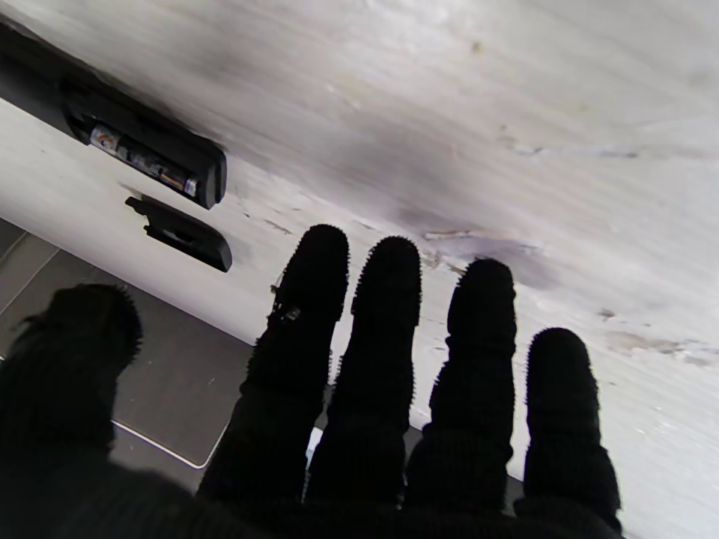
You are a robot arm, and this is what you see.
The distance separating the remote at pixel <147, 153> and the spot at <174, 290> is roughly 24.7 cm.
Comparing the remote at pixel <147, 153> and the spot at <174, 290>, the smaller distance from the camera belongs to the remote at pixel <147, 153>.
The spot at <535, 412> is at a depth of 11.6 cm.
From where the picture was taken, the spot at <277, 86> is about 10.1 cm away.
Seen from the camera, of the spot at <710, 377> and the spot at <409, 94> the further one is the spot at <710, 377>.
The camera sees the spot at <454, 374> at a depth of 10.0 cm.
